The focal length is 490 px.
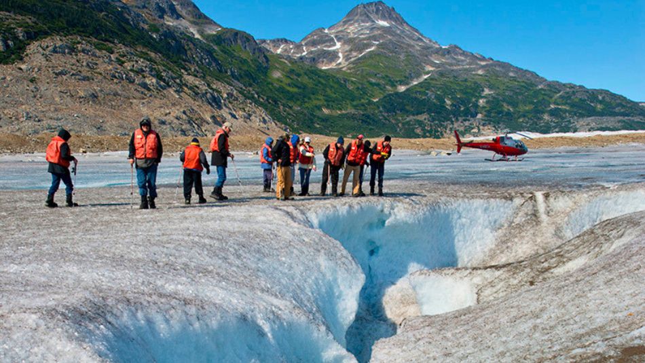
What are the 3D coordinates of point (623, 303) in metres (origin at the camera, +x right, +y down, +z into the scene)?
(4.32, 1.75, 7.04)

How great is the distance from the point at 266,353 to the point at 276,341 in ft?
0.88

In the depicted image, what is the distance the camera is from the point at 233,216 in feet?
38.5

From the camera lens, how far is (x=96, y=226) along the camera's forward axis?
10234 millimetres

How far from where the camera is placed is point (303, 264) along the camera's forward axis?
950 cm

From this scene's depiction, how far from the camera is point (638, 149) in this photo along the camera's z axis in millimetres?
65250

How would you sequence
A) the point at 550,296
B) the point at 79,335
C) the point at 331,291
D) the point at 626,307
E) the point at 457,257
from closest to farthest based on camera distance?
the point at 79,335, the point at 626,307, the point at 550,296, the point at 331,291, the point at 457,257

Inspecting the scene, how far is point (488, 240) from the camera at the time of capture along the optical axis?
1633cm

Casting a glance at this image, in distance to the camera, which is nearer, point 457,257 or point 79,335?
point 79,335

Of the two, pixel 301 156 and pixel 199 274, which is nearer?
pixel 199 274

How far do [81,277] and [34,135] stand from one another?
57.2m

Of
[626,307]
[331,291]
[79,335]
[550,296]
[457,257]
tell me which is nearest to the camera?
[79,335]

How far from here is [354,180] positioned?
16.7 metres

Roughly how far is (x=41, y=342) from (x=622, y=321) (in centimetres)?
697

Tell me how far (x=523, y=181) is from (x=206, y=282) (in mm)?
18846

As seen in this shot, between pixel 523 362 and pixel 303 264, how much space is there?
4.32 meters

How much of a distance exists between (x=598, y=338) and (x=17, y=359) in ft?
21.7

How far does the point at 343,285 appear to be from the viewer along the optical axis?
400 inches

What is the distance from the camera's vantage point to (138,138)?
12.3 metres

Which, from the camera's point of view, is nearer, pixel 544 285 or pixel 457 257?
pixel 544 285

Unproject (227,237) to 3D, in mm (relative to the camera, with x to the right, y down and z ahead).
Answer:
(-1863, 1094, 9578)

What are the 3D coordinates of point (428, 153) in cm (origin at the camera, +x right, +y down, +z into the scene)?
(1299, -338, 6034)

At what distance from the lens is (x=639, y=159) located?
40062 mm
